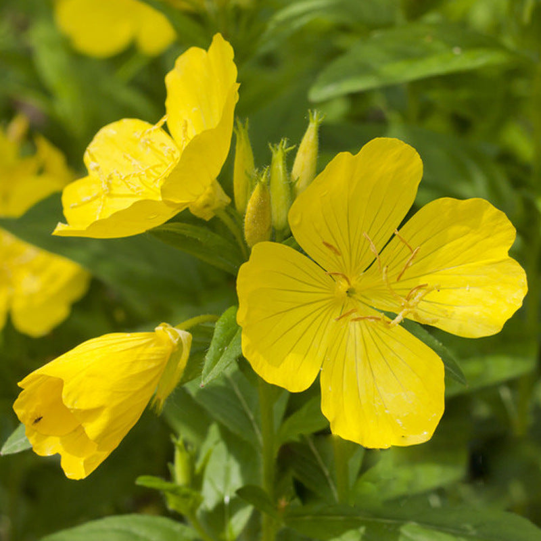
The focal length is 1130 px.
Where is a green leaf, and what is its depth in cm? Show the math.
Location: (406, 57)
Edge pixels: (317, 78), (496, 41)
Size in the image = √((496 − 317)² + (78 − 41)²) = 183 px
Real size ≈ 4.2 cm
Depth = focal length × real size / size in the image = 1130 × 4.2 / 183 = 25.9 cm
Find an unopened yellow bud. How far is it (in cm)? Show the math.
Location: (243, 167)
Edge pixels: (242, 214), (246, 120)
Size in the image = √((246 − 242)² + (214 − 120)²) = 94 px
Real size ≈ 1.7 cm
Depth = focal length × real size / size in the image = 1130 × 1.7 / 94 = 20.4 cm
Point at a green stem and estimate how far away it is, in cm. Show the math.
Location: (341, 468)
Edge pixels: (337, 435), (344, 502)
Size in the image = √((344 − 337)² + (502 − 435)²) = 67 px
Real size ≈ 1.3 cm
Depth = focal length × real size / size in the image = 1130 × 1.3 / 67 = 21.9 cm
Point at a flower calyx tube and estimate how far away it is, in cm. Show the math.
Location: (280, 186)
Edge pixels: (280, 141), (280, 231)
Size in the image = 231 − 141 = 90 px
Real size ≈ 1.5 cm
Depth = focal length × real size / size in the image = 1130 × 1.5 / 90 = 18.8 cm
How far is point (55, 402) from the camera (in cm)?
19.1
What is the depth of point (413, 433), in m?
0.19
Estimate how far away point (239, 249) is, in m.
0.20
